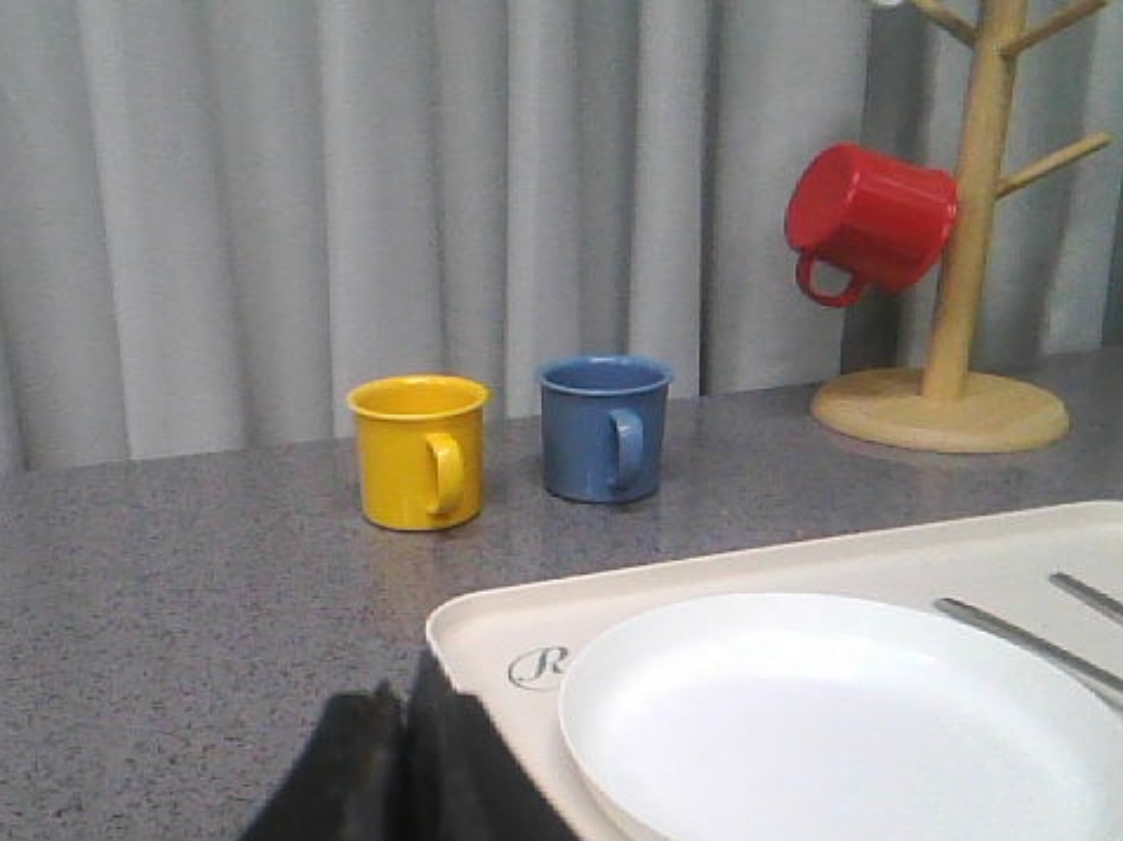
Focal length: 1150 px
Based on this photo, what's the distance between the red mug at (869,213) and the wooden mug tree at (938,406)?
15.2cm

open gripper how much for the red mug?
9.6cm

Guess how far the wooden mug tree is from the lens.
76.0cm

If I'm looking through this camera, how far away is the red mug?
68.0cm

